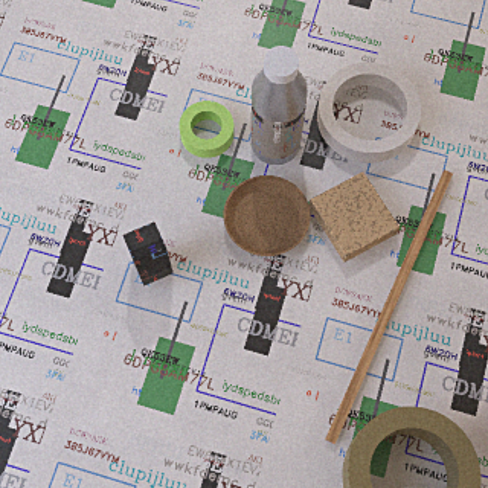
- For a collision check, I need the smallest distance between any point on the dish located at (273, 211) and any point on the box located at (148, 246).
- 63 mm
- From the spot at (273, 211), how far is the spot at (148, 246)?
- 149 mm
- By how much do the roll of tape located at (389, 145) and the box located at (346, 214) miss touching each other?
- 19 mm
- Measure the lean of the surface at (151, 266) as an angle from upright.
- 0 deg
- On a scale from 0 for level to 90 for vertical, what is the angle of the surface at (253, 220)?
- 0 deg
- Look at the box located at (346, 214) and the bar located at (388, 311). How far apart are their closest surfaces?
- 17 mm
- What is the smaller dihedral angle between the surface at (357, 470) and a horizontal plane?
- 1 deg
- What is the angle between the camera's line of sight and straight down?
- 20 deg
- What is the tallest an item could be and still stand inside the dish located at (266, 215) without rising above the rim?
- 12 mm
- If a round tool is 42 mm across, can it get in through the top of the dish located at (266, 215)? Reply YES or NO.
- YES
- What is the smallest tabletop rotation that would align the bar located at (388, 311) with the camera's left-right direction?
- 64 deg
